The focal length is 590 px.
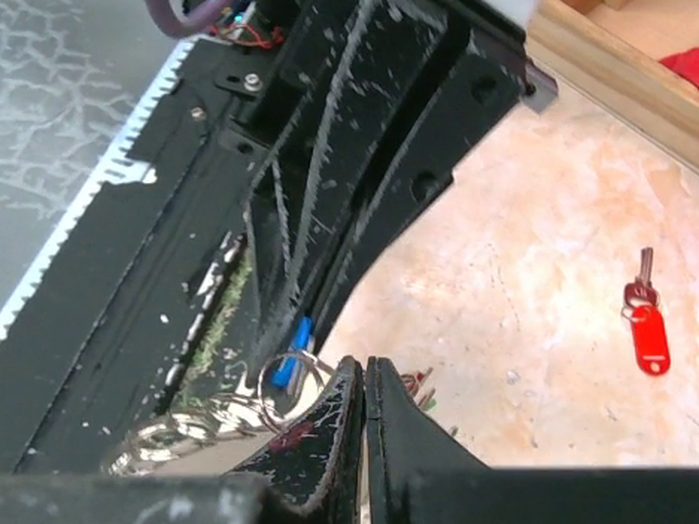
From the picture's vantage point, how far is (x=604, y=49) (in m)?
0.43

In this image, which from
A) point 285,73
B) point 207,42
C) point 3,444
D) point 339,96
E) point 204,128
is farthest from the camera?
point 207,42

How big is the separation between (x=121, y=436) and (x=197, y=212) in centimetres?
16.3

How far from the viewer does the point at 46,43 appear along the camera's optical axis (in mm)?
509

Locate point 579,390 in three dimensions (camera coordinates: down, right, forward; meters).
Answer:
(0.082, 0.147, 0.361)

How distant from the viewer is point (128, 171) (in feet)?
1.46

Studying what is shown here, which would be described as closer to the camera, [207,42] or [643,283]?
[643,283]

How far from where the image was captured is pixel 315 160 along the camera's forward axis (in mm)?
172

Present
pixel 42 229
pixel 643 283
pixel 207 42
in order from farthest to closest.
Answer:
pixel 207 42 → pixel 42 229 → pixel 643 283

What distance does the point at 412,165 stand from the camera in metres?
0.17

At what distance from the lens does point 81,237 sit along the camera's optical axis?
1.380 ft

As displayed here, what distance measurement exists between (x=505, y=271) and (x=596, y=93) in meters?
0.18

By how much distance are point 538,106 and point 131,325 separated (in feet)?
1.00

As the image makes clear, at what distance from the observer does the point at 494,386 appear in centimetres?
36.5

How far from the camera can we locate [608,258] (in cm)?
40.4

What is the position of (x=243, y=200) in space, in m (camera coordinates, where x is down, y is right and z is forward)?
(-0.045, -0.077, 0.437)

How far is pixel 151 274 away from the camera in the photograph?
408mm

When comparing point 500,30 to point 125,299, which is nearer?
point 500,30

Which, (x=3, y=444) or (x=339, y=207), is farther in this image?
(x=3, y=444)

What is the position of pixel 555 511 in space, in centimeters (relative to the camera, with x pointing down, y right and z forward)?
(1.4, 1.2, 3.2)

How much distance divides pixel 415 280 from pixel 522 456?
0.13 m

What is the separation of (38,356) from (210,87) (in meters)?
0.24

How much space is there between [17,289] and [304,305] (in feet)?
1.02
